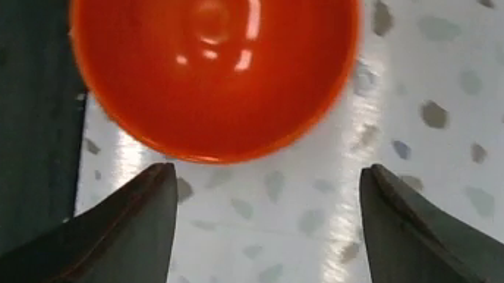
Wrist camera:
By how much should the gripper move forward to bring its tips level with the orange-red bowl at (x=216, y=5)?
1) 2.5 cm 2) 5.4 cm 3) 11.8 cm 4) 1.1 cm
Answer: 3
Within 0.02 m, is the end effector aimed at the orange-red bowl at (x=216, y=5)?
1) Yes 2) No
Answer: 2
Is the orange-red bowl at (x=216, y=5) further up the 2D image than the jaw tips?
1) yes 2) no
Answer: 1
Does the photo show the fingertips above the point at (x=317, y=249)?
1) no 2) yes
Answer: 2
